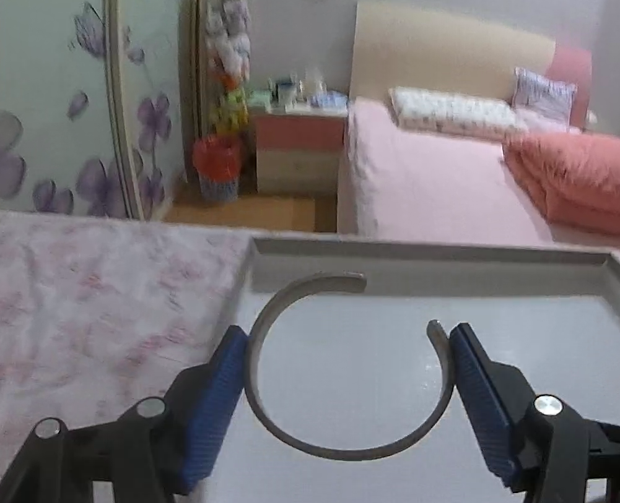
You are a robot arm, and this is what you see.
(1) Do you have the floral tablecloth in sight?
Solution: yes
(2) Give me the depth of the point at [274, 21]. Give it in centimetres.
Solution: 178.8 cm
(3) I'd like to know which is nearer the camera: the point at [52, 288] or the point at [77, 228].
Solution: the point at [52, 288]
